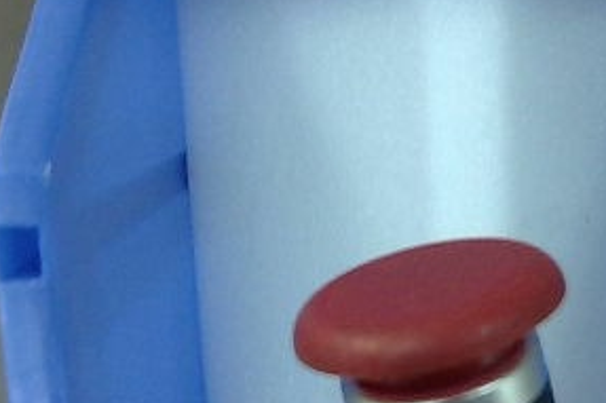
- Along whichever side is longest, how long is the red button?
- ~41mm
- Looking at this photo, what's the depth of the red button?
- ~138mm
